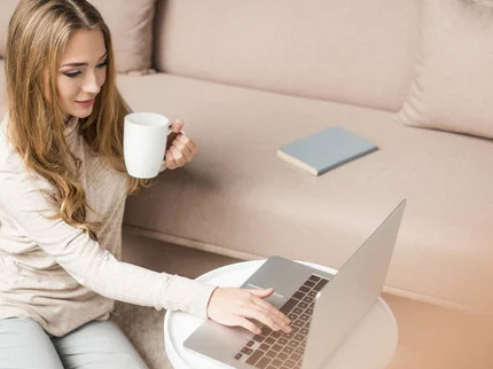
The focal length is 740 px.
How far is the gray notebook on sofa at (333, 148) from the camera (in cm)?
181.0
